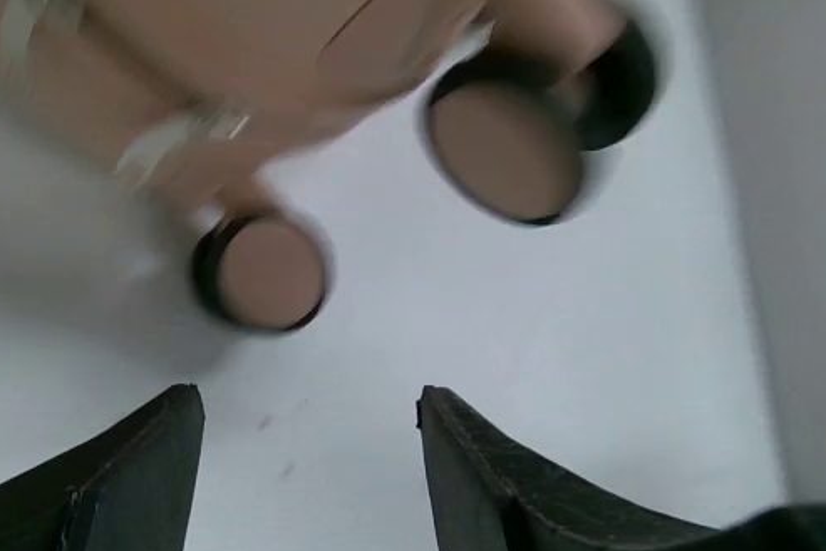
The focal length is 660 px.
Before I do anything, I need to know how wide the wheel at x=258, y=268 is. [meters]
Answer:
Somewhere near 0.066 meters.
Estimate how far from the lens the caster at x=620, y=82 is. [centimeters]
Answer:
Its depth is about 19.7 centimeters.
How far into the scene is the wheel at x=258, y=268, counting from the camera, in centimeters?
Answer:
The wheel at x=258, y=268 sits about 28.4 centimeters away.
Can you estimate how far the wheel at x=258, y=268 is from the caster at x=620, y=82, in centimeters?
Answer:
About 15.6 centimeters, straight-line.
